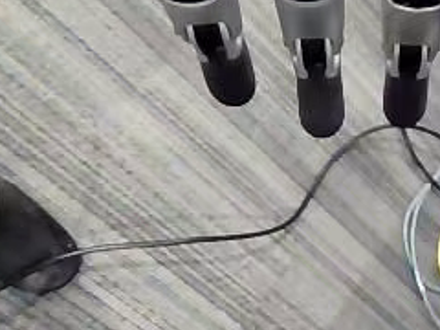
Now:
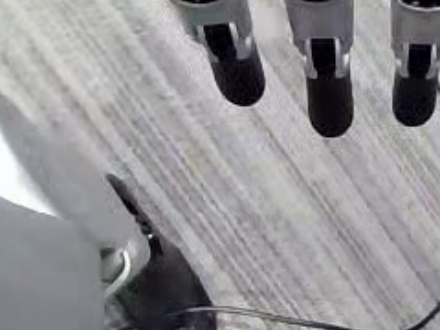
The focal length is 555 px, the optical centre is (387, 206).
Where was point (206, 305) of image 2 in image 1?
[64, 236]
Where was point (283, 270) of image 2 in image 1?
[139, 187]
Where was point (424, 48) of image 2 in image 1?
on the gripper
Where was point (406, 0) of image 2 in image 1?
on the gripper
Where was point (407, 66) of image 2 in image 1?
on the gripper
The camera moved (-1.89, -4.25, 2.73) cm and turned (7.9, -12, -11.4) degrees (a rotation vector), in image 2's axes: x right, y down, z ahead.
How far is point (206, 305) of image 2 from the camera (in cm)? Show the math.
Same point in image 1: (64, 236)
Lens distortion: small
Without the rotation = (64, 236) rotated by (-7.9, 12, 11.4) degrees = (195, 259)
Shift in y = 259 - 305 = -46 px
Pixels from centre = 259 - 206 = 53 px
Depth = (focal length * move down - pixels from centre * move ahead) / shift = (555 * (-4.25) - 53 * 2.73) / (-46) = (-2358.75 - 144.69) / (-46) = -2503.44 / (-46) = 54.4 cm
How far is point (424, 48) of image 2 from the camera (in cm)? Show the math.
Same point in image 1: it moves with the camera, so can't triangulate
Estimated depth: about 15.2 cm
